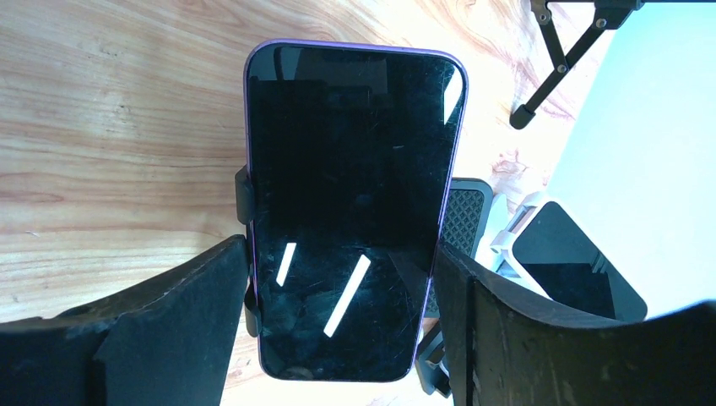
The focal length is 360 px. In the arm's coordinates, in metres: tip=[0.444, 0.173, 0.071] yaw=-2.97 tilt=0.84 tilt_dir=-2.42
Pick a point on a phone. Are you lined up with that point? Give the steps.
Phone: pixel (356, 106)
Going straight down, the gripper lands at: (339, 244)
Offset right in the picture ≈ -0.004 m
Offset up in the picture ≈ 0.060 m
Picture right, in the arm's axes = (cos(yaw), sin(yaw)) = (cos(-2.97), sin(-2.97)) = (-0.985, -0.171)
Picture up, in the arm's axes = (-sin(yaw), cos(yaw)) = (0.171, -0.985)
Move = offset right × picture right + offset up × picture up = -0.004 × (-0.985, -0.171) + 0.060 × (0.171, -0.985) = (0.014, -0.058) m
Goal = tip + move = (0.444, 0.173) + (0.014, -0.058) = (0.458, 0.115) m
Distance to move = √(0.014² + (-0.058)²) = 0.060 m
Lined up (within 0.02 m)? 0.060 ≥ 0.02, so no
